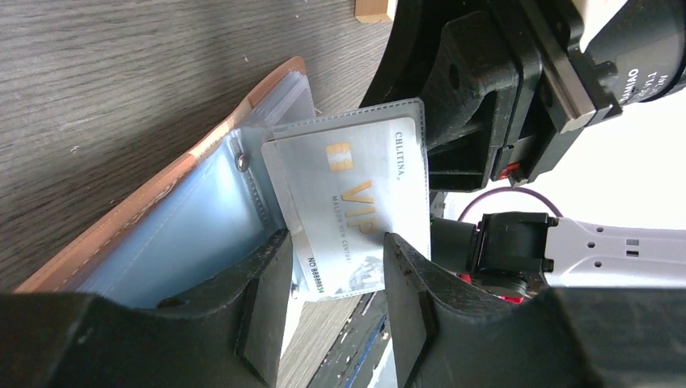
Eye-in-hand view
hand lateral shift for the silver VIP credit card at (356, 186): 0.8 centimetres to the right.
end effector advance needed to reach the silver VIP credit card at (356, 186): 0.5 centimetres.
